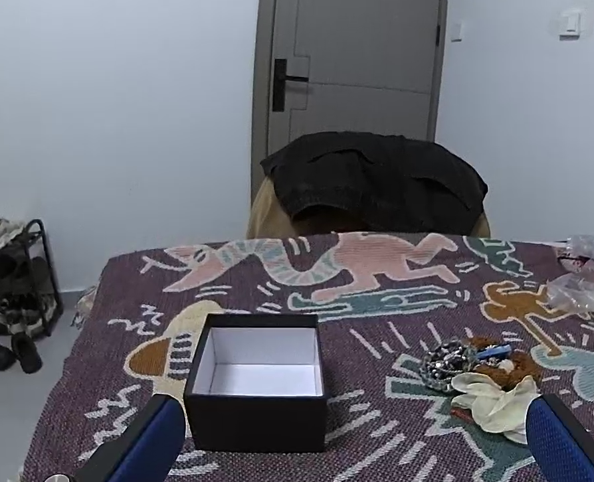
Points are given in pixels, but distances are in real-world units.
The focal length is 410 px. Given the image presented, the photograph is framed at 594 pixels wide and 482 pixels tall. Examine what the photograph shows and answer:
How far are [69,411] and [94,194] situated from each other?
1.639 m

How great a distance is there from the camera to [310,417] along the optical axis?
0.910 feet

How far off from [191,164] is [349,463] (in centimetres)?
166.9

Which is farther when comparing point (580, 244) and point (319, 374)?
point (580, 244)

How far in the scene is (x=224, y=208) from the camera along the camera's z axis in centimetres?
188.5

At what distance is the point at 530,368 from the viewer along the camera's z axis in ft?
1.151

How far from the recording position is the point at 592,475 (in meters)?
0.060

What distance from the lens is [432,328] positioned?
462mm

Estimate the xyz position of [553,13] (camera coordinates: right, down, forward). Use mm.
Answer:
(833, -815, 1042)

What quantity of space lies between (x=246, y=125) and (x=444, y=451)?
1.671m

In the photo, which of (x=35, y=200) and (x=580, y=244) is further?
(x=35, y=200)

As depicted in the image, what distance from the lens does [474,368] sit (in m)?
0.351

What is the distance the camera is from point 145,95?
1630 mm

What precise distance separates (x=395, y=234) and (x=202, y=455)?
0.473 metres

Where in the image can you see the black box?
(256, 390)

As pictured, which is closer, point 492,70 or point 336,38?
point 492,70

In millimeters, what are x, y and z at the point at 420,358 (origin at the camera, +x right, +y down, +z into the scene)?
(130, 125, 407)

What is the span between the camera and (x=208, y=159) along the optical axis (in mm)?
1791
